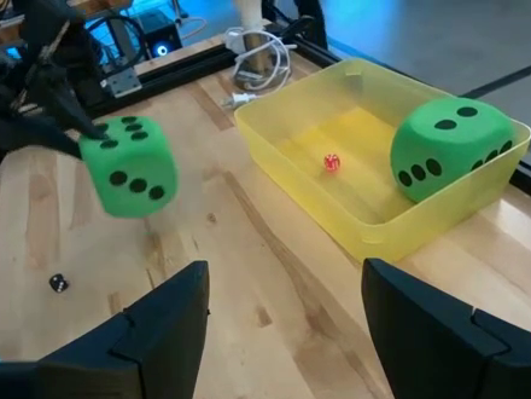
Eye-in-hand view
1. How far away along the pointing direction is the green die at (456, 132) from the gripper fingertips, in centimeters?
24.1 centimeters forward.
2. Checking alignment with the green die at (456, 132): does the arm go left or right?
I'd say right.
